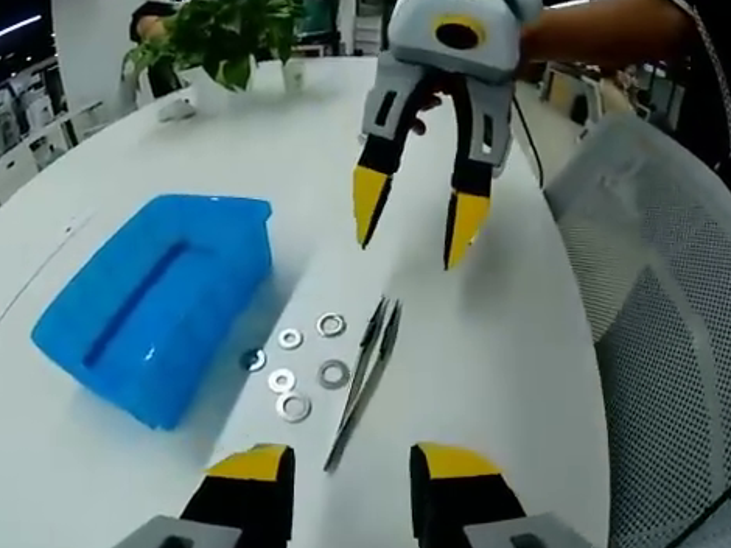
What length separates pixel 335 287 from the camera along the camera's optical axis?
0.780 ft

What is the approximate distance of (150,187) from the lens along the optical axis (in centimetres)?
37.0

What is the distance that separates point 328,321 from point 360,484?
10.8 cm

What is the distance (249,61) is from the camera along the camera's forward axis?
50.5 centimetres

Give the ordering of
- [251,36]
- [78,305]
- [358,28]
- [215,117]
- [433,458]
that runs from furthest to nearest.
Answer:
[358,28] > [215,117] > [251,36] > [78,305] > [433,458]

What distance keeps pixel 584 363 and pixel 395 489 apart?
0.157m

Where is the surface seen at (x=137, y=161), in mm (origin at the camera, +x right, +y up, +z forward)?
(-398, 210, 455)

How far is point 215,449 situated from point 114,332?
0.130m

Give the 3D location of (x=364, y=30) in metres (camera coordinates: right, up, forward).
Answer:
(0.052, 5.121, 5.499)

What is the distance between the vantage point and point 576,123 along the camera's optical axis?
12.398 ft

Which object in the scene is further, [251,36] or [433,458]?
[251,36]

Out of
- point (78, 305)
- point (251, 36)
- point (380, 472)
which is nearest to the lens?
point (380, 472)

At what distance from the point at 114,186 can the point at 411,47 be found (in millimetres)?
472

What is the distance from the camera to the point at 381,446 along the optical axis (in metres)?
0.153

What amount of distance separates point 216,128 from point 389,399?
1.922ft

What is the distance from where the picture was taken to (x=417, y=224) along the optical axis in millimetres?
300

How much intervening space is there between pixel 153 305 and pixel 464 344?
22.8 centimetres

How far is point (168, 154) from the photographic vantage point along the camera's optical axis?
458 millimetres

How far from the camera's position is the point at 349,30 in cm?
534.4

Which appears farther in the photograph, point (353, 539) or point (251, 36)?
point (251, 36)

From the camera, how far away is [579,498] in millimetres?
121

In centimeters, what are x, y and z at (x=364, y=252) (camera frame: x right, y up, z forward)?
(-0.1, 1.7, 26.7)
